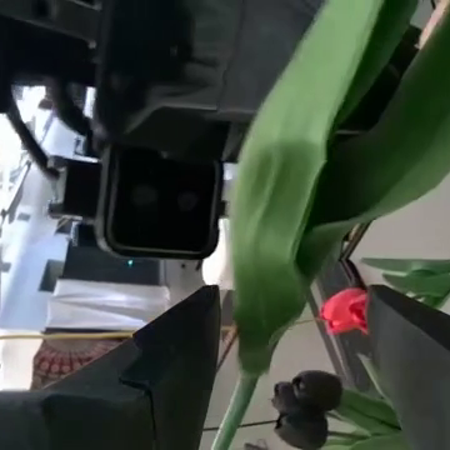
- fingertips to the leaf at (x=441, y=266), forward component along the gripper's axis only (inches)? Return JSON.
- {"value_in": 9.3}
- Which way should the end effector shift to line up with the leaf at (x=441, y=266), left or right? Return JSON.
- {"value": "right"}
